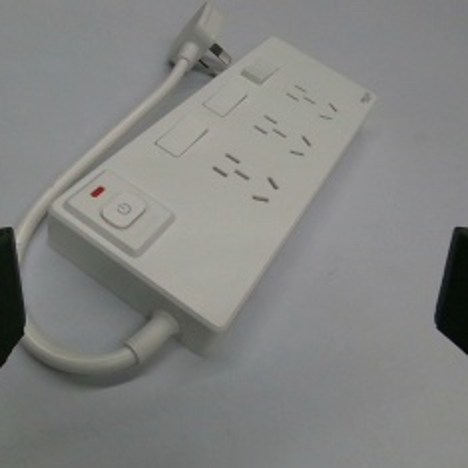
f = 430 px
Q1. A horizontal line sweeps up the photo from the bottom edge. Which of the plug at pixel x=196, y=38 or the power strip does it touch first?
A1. The power strip.

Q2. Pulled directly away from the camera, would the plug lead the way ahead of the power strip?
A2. Yes.

